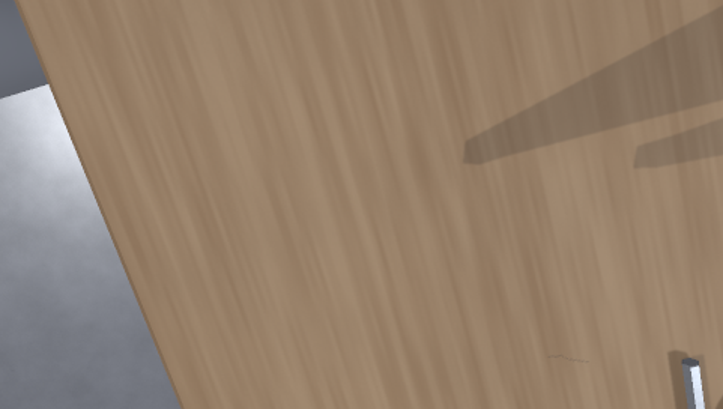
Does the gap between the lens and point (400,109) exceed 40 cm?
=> no
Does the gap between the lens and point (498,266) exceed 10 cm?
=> yes
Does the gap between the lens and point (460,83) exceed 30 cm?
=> no
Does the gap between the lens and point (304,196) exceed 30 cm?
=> no
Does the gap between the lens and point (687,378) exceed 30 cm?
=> no
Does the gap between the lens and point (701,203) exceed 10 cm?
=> yes
